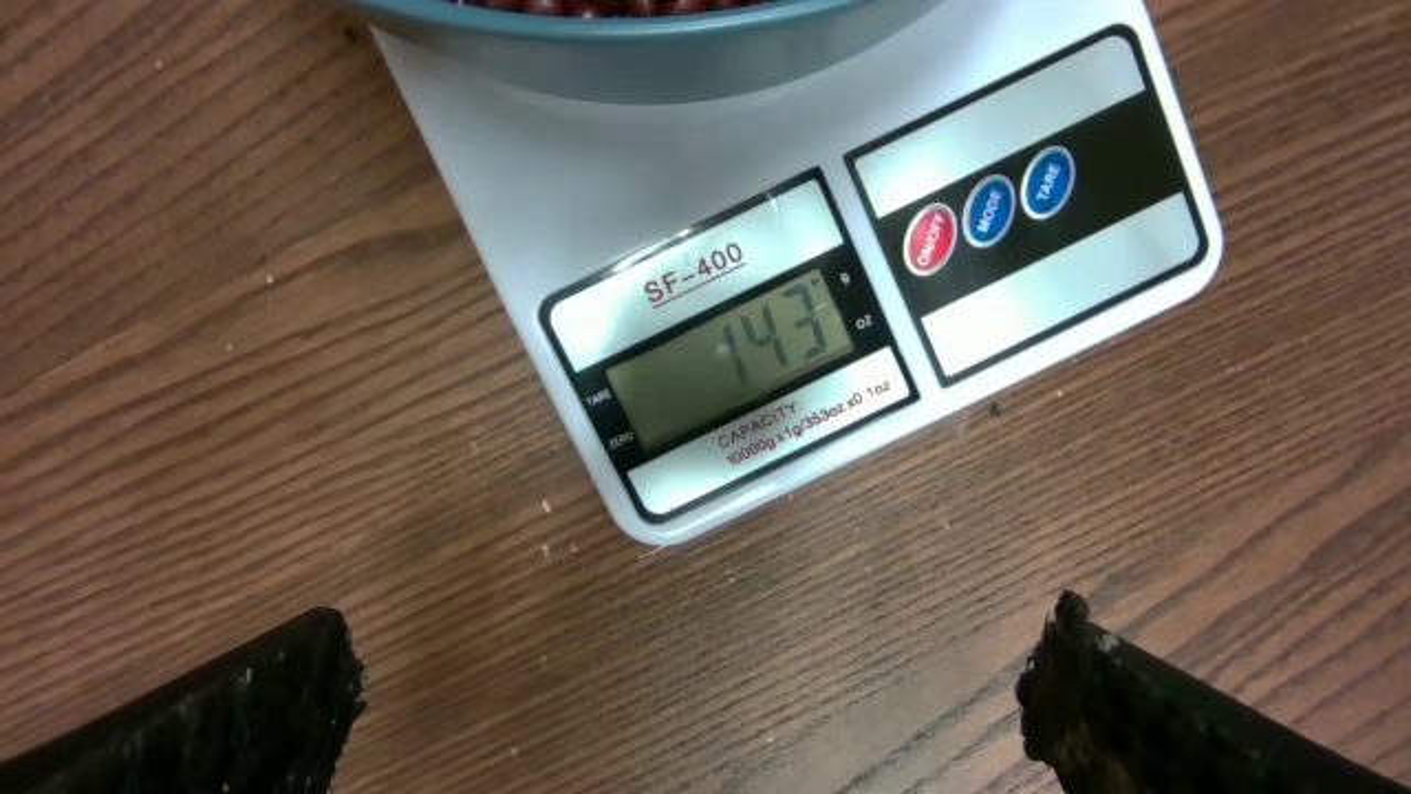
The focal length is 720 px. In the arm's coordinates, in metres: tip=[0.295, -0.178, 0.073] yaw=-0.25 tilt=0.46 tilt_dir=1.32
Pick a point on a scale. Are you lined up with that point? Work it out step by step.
Scale: pixel (995, 331)
Going straight down, the gripper lands at: (705, 539)
Gap right in the picture ~ 0.065 m
Gap up in the picture ~ 0.050 m
Picture right, in the arm's axes = (cos(yaw), sin(yaw)) = (cos(-0.25), sin(-0.25)) = (0.969, -0.247)
Picture up, in the arm's axes = (-sin(yaw), cos(yaw)) = (0.247, 0.969)
Move = gap right * picture right + gap up * picture up = 0.065 * (0.969, -0.247) + 0.050 * (0.247, 0.969) = (0.075, 0.032) m
Goal = tip + move = (0.295, -0.178) + (0.075, 0.032) = (0.370, -0.146) m
Length of the move = sqrt(0.075**2 + 0.032**2) = 0.082 m
Lined up (within 0.02 m)? 0.082 >= 0.02, so no
